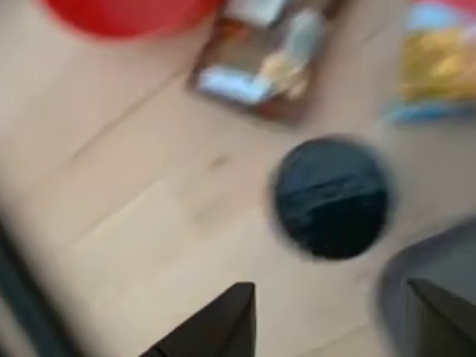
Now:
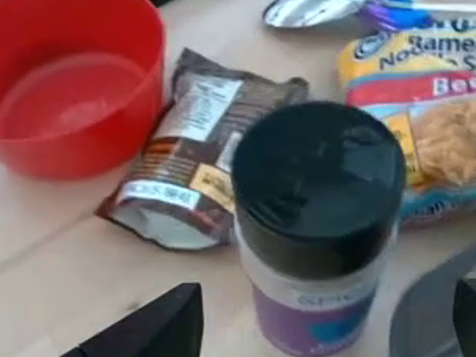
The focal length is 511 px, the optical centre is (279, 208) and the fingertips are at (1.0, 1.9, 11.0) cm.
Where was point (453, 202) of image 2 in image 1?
out of view
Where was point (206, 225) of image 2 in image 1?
[271, 114]
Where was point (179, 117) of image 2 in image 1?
out of view
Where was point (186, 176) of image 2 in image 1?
[255, 64]
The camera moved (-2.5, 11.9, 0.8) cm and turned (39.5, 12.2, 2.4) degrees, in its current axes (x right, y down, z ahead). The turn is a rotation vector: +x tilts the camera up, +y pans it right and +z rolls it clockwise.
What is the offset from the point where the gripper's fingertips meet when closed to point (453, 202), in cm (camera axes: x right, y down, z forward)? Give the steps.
Match in image 1: out of view, so can't triangulate
Depth ≈ 21.3 cm
Right of the camera = (x − centre x) × depth ÷ focal length = (453 − 279) × 21.3 ÷ 511 = 7.3 cm
Down from the camera = (y − centre y) × depth ÷ focal length = (202 − 208) × 21.3 ÷ 511 = -0.3 cm
Offset = (right, down, depth) − fingertips = (7.3, -0.3, 21.3) − (1.0, 1.9, 11.0) = (6.3, -2.2, 10.3) cm
Between the fingers? no
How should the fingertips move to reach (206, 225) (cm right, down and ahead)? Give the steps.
Match in image 1: (271, 114)
Lens distortion: small
Without the rotation = (271, 114) rotated by (-39.5, -12.2, -2.4) degrees = (151, 500)
Disparity in y = 500 − 225 = 275 px
Pixels from centre = 500 − 208 = 292 px
Depth = (focal length × move down − pixels from centre × move ahead) ÷ disparity = (511 × 11.9 − 292 × 0.8) ÷ 275 = (6080.9 − 233.6) ÷ 275 = 5847.3 ÷ 275 = 21.3 cm
Right of the camera = (x − centre x) × depth ÷ focal length = (206 − 279) × 21.3 ÷ 511 = -3.0 cm
Down from the camera = (y − centre y) × depth ÷ focal length = (225 − 208) × 21.3 ÷ 511 = 0.7 cm
Offset = (right, down, depth) − fingertips = (-3.0, 0.7, 21.3) − (1.0, 1.9, 11.0) = (-4.0, -1.2, 10.3) cm
Between the fingers? no
